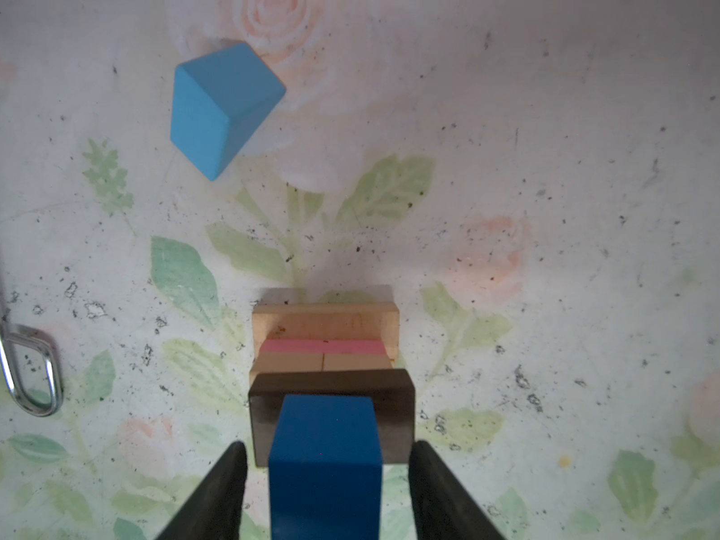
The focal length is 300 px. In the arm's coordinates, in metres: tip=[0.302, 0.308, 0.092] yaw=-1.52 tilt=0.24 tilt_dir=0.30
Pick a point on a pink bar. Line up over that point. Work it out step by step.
Pink bar: at (324, 347)
Where the gripper would land: (325, 459)
Offset right in the image: about -0.003 m
Offset up in the image: about 0.011 m
Image right, in the arm's axes = (cos(yaw), sin(yaw)) = (cos(-1.52), sin(-1.52)) = (0.051, -0.999)
Image up, in the arm's axes = (-sin(yaw), cos(yaw)) = (0.999, 0.051)
Move = offset right * image right + offset up * image up = -0.003 * (0.051, -0.999) + 0.011 * (0.999, 0.051) = (0.011, 0.004) m
Goal = tip + move = (0.302, 0.308) + (0.011, 0.004) = (0.313, 0.312) m
Length of the move = sqrt(0.011^2 + 0.004^2) = 0.012 m
Lined up before the move (within 0.02 m)? 0.012 < 0.02, so yes
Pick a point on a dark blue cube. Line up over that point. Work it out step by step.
Dark blue cube: at (326, 444)
Where the gripper would land: (325, 459)
Offset right in the image: about 0.001 m
Offset up in the image: about 0.012 m
Image right, in the arm's axes = (cos(yaw), sin(yaw)) = (cos(-1.52), sin(-1.52)) = (0.051, -0.999)
Image up, in the arm's axes = (-sin(yaw), cos(yaw)) = (0.999, 0.051)
Move = offset right * image right + offset up * image up = 0.001 * (0.051, -0.999) + 0.012 * (0.999, 0.051) = (0.012, 0.000) m
Goal = tip + move = (0.302, 0.308) + (0.012, 0.000) = (0.314, 0.308) m
Length of the move = sqrt(0.012^2 + 0.000^2) = 0.012 m
Lined up before the move (within 0.02 m)? 0.012 < 0.02, so yes
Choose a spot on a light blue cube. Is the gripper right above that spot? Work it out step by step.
Light blue cube: at (222, 107)
Where the gripper would land: (325, 459)
Offset right in the image: about -0.045 m
Offset up in the image: about 0.107 m
Image right, in the arm's axes = (cos(yaw), sin(yaw)) = (cos(-1.52), sin(-1.52)) = (0.051, -0.999)
Image up, in the arm's axes = (-sin(yaw), cos(yaw)) = (0.999, 0.051)
Move = offset right * image right + offset up * image up = -0.045 * (0.051, -0.999) + 0.107 * (0.999, 0.051) = (0.105, 0.050) m
Goal = tip + move = (0.302, 0.308) + (0.105, 0.050) = (0.407, 0.358) m
Length of the move = sqrt(0.105^2 + 0.050^2) = 0.116 m
Lined up (within 0.02 m)? 0.116 >= 0.02, so no
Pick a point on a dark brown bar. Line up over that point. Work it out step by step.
Dark brown bar: at (396, 406)
Where the gripper would land: (325, 459)
Offset right in the image: about 0.024 m
Offset up in the image: about 0.008 m
Image right, in the arm's axes = (cos(yaw), sin(yaw)) = (cos(-1.52), sin(-1.52)) = (0.051, -0.999)
Image up, in the arm's axes = (-sin(yaw), cos(yaw)) = (0.999, 0.051)
Move = offset right * image right + offset up * image up = 0.024 * (0.051, -0.999) + 0.008 * (0.999, 0.051) = (0.009, -0.024) m
Goal = tip + move = (0.302, 0.308) + (0.009, -0.024) = (0.311, 0.284) m
Length of the move = sqrt(0.009^2 + (-0.024)^2) = 0.026 m
Lined up before the move (within 0.02 m)? 0.026 >= 0.02, so no
